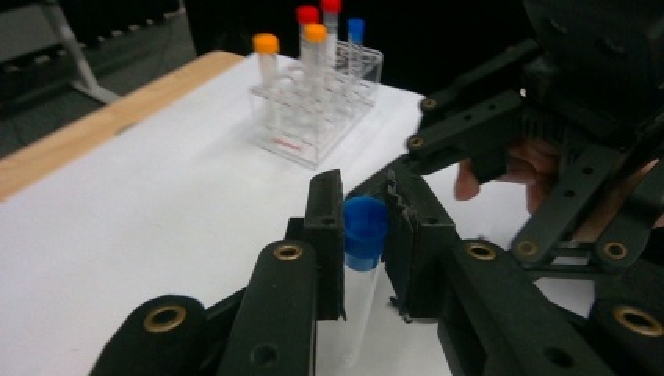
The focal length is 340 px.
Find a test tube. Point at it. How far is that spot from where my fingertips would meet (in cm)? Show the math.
Where the fingertips would meet: pixel (360, 211), depth ≈ 11.4 cm
Test tube: pixel (267, 43), depth ≈ 30.9 cm
Ahead = object depth - fingertip depth = 30.9 - 11.4 = 19.5 cm
Right of the fingertips ≈ -6.9 cm
Down from the fingertips ≈ -14.0 cm
Total distance = √(ahead² + right² + down²) = √(19.5² + (-6.9)² + (-14.0)²) = 25.0 cm
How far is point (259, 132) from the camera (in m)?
0.41
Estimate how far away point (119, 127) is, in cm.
43.8
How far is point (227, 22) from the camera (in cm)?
136.8
